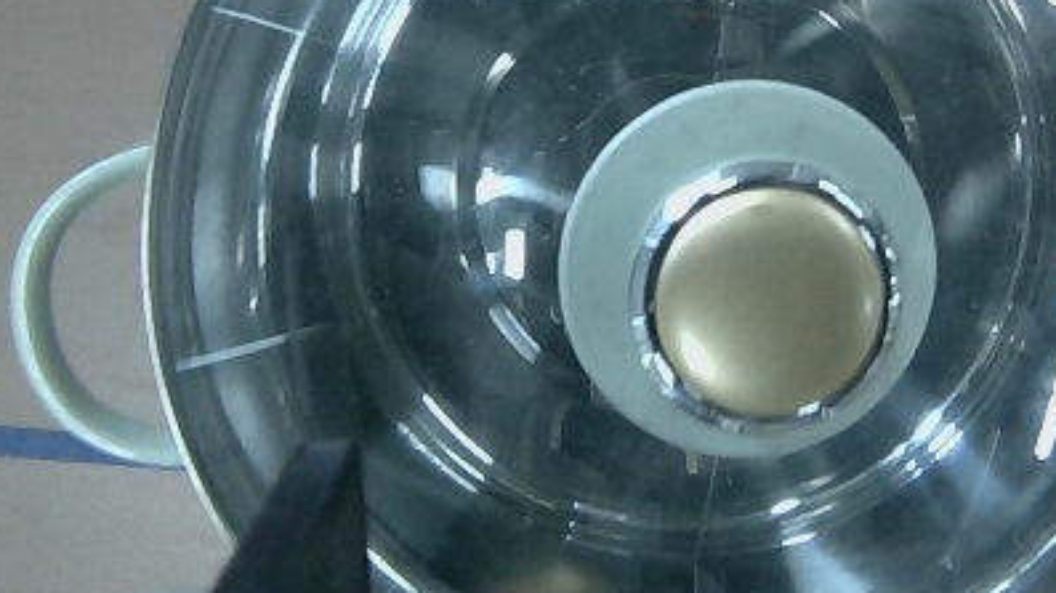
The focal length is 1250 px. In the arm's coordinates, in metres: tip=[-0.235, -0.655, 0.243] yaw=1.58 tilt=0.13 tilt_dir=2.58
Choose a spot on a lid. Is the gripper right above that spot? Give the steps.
Lid: at (724, 131)
Going straight down, the gripper lands at: (702, 387)
Offset right in the image ≈ 0.006 m
Offset up in the image ≈ 0.041 m
Image right, in the arm's axes = (cos(yaw), sin(yaw)) = (cos(1.58), sin(1.58)) = (-0.009, 1.000)
Image up, in the arm's axes = (-sin(yaw), cos(yaw)) = (-1.000, -0.009)
Move = offset right × image right + offset up × image up = 0.006 × (-0.009, 1.000) + 0.041 × (-1.000, -0.009) = (-0.041, 0.006) m
Goal = tip + move = (-0.235, -0.655) + (-0.041, 0.006) = (-0.276, -0.649) m
Length of the move = √((-0.041)² + 0.006²) = 0.041 m
Lined up (within 0.02 m)? 0.041 ≥ 0.02, so no
